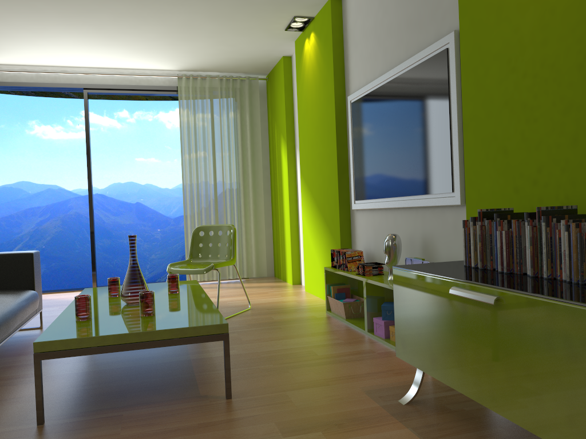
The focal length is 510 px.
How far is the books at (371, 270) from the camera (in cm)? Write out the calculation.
Endpoints: (356, 269), (383, 269)
True size ≈ 18.8 cm
Apparent size = 383 - 356 = 27 px
Distance from the camera = focal length × true size / apparent size = 510 × 18.8 / 27 = 355.1 cm
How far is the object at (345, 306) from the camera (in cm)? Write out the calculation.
Endpoints: (330, 307), (363, 307)
True size ≈ 26.5 cm
Apparent size = 363 - 330 = 33 px
Distance from the camera = focal length × true size / apparent size = 510 × 26.5 / 33 = 409.5 cm
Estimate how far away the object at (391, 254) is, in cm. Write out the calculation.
Endpoints: (392, 234), (392, 281)
True size ≈ 30.4 cm
Apparent size = 281 - 234 = 47 px
Distance from the camera = focal length × true size / apparent size = 510 × 30.4 / 47 = 329.9 cm
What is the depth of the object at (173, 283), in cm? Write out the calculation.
Endpoints: (172, 273), (173, 293)
True size ≈ 13.1 cm
Apparent size = √((173 - 172)² + (293 - 273)²) = 20 px
Distance from the camera = focal length × true size / apparent size = 510 × 13.1 / 20 = 334.1 cm
